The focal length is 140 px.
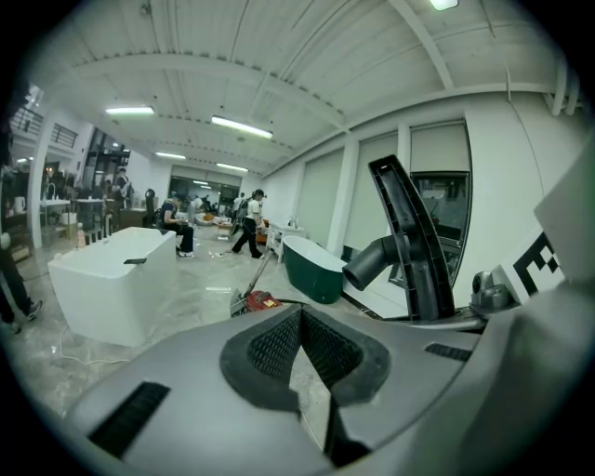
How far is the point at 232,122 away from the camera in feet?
6.477

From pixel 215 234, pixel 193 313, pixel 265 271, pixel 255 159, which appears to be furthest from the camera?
pixel 255 159

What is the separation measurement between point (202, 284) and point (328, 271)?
1.629 metres

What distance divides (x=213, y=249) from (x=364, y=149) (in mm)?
3669

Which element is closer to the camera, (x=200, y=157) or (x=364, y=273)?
(x=364, y=273)

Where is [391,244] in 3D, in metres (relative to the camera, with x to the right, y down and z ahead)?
(0.106, 0.011, 0.146)

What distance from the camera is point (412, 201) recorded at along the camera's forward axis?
14.1cm

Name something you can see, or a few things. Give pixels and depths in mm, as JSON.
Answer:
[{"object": "thin wand", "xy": [256, 278], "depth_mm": 878}, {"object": "nozzle", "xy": [414, 242], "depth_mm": 130}]

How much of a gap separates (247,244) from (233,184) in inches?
117.41

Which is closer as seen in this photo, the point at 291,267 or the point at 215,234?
the point at 291,267

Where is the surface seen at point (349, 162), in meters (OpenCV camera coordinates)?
(0.833, -1.248, 2.154)

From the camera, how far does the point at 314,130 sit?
2.538m

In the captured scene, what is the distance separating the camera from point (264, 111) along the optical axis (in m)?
2.061

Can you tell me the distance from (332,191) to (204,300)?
2.735 metres

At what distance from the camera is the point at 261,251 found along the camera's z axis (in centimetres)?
349.9

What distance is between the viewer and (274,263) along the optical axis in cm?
289.1

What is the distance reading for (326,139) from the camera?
2.670 metres

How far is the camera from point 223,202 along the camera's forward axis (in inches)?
204.79
